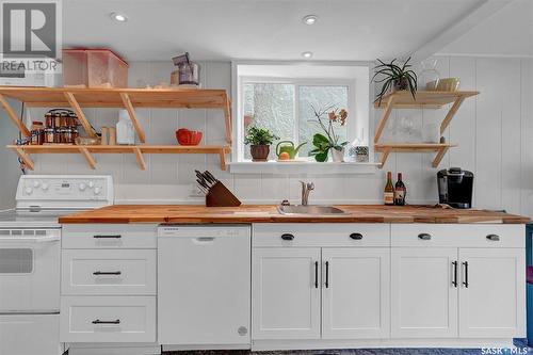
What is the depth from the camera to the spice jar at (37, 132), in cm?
237.3
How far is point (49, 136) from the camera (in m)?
2.36
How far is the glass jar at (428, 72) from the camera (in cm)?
236.5
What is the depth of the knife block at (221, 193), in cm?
242.0
